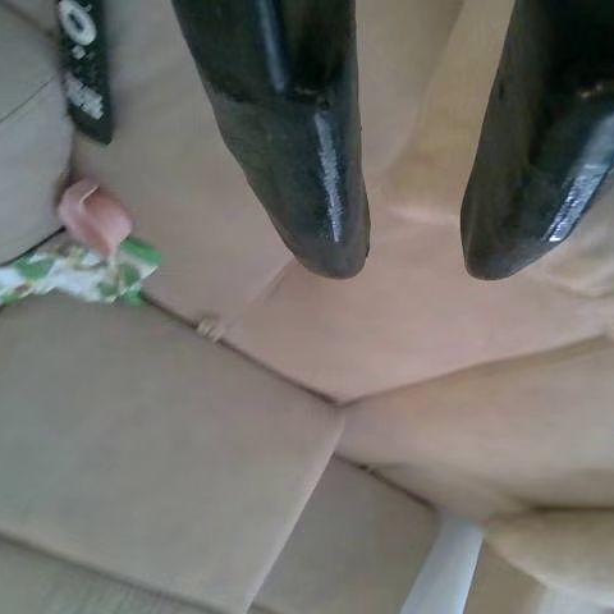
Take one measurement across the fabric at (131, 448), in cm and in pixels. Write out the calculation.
Actual span ≈ 41.1 cm
Opposite edges: (89, 564), (178, 324)
Span in the image = √((178 − 89)² + (564 − 324)²) = 256 px
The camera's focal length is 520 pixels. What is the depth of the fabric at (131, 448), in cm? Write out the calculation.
Distance = focal length × actual span / span in the image = 520 × 41.1 / 256 = 83.5 cm
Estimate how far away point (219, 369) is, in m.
0.88
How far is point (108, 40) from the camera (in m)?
0.40
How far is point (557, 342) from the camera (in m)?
0.57
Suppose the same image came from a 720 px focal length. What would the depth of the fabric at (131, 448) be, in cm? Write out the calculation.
Distance = focal length × actual span / span in the image = 720 × 41.1 / 256 = 115.6 cm
